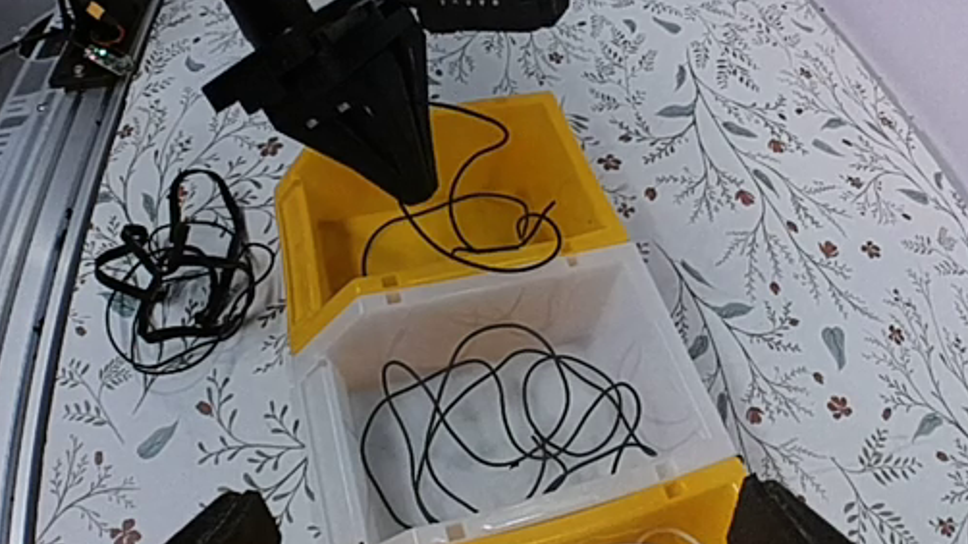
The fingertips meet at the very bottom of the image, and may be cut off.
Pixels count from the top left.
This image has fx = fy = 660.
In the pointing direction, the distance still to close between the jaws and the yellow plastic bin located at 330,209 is 30.5 centimetres.
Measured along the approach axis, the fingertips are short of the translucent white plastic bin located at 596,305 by 22.1 centimetres.
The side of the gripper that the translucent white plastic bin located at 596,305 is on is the right.
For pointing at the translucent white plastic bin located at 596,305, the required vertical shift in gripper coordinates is down.
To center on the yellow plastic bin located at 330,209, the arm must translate left.
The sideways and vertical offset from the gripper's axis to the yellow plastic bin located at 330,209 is 10.2 centimetres to the left and 9.8 centimetres down.
